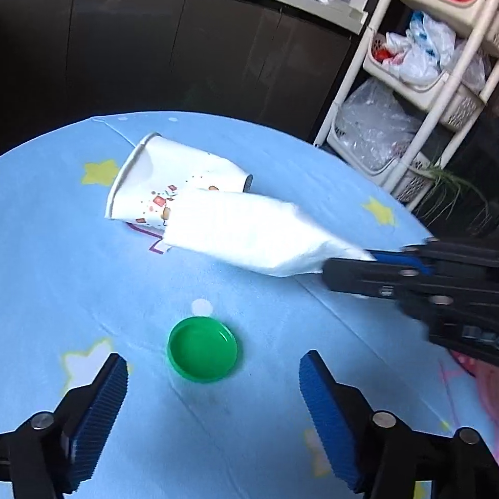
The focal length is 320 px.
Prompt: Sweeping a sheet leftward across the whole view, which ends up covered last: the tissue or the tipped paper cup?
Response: The tipped paper cup

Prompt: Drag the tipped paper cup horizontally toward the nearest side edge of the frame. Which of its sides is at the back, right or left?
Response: Right

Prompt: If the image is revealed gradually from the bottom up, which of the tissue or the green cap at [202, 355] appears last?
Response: The tissue

